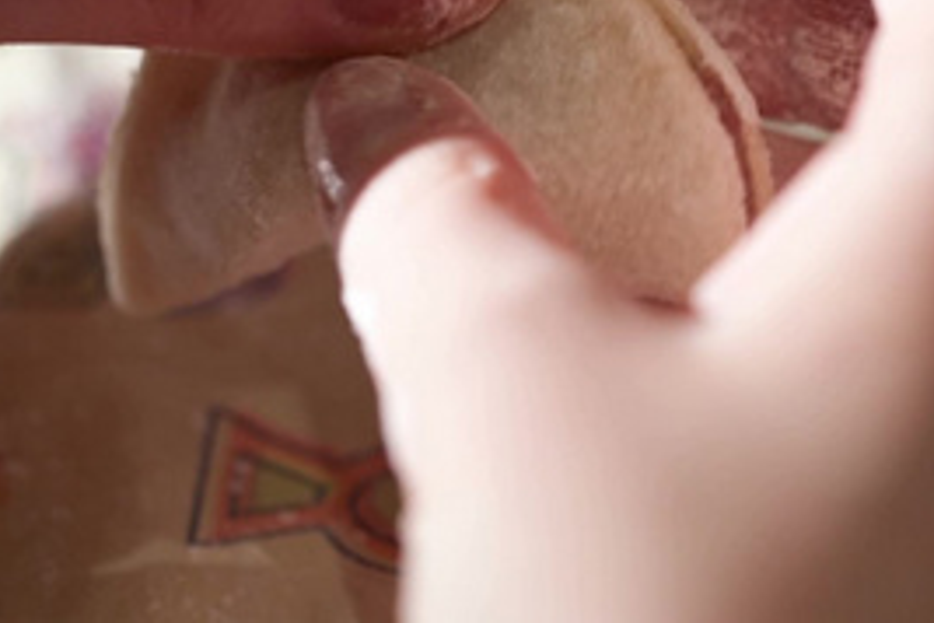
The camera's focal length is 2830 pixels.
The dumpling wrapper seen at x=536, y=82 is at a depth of 22 centimetres.
